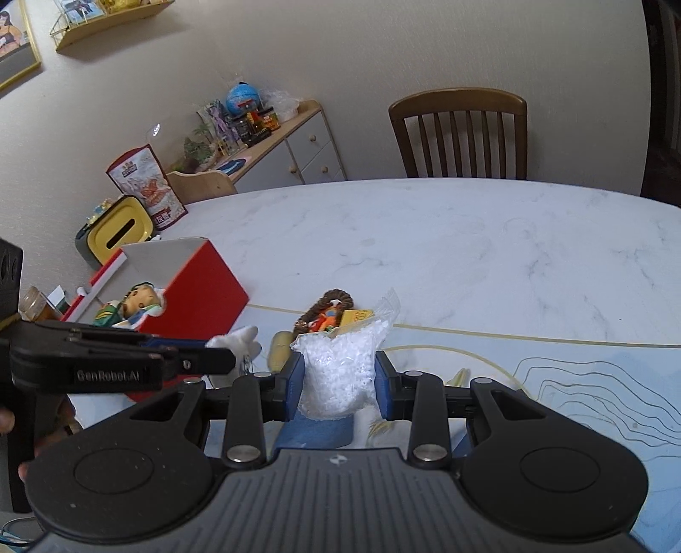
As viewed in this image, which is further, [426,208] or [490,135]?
[490,135]

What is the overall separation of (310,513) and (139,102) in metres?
1.130

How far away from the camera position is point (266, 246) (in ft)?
1.666

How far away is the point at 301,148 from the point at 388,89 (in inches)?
14.99

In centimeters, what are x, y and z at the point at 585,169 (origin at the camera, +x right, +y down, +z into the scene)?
(90.2, -42.6, 84.9)

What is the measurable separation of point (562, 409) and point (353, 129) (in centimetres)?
117.7

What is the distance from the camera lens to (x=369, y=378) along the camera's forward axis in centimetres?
12.6

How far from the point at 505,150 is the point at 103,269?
3.680ft

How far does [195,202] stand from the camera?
818 mm

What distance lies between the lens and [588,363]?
216 millimetres

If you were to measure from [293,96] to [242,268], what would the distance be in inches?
36.89

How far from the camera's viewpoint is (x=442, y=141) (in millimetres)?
958

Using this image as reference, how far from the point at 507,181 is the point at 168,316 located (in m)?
0.509

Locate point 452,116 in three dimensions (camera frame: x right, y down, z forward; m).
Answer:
(0.367, -0.547, 0.883)

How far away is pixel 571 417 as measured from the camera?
7.62 inches

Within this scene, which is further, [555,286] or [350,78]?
[350,78]

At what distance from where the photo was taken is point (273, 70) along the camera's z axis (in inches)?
40.05

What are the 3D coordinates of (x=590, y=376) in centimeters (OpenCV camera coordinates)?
(22.4, 8.1, 20.8)

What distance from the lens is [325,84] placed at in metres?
1.019

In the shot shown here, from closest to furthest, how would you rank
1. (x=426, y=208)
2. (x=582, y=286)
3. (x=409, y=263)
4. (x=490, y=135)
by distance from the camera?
(x=582, y=286)
(x=409, y=263)
(x=426, y=208)
(x=490, y=135)

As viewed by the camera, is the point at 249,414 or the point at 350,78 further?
the point at 350,78

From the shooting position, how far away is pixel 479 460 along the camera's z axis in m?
0.051

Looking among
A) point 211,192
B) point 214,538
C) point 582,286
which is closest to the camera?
point 214,538
